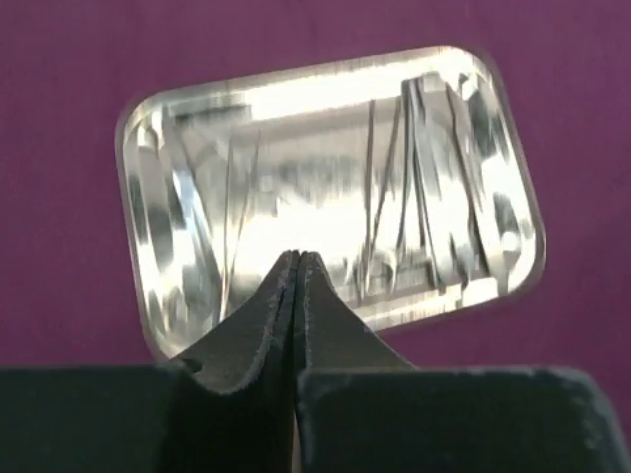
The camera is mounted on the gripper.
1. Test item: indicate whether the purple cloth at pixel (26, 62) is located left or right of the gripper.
Left
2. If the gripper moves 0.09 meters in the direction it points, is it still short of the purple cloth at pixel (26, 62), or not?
Yes
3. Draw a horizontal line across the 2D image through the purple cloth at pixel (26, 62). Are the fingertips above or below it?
Below
